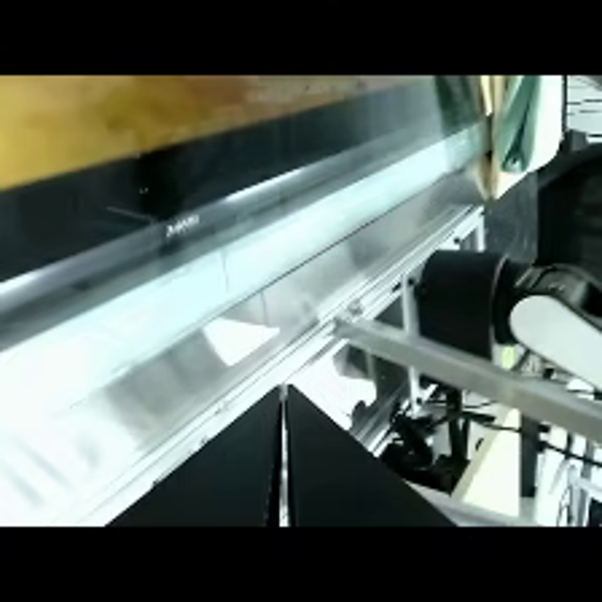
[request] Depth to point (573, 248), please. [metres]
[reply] 1.553 metres
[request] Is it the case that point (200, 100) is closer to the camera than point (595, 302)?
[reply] yep
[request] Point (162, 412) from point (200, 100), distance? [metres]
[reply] 0.192 metres
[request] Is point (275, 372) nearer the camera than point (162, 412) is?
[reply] nope
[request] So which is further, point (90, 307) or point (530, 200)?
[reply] point (530, 200)
